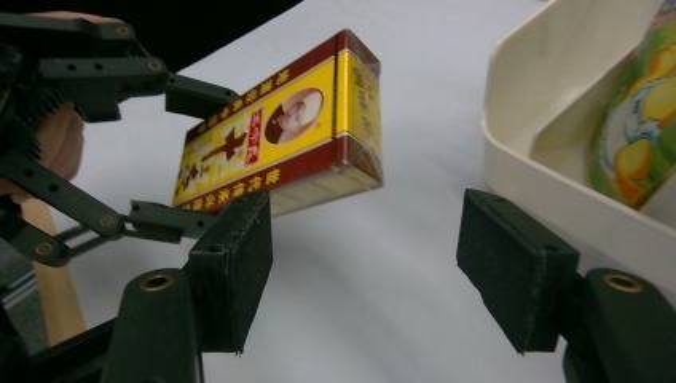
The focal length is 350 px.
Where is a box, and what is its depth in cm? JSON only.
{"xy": [287, 144], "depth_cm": 13.3}
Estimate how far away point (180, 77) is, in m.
0.175
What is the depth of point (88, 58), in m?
0.165
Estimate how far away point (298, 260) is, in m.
0.226
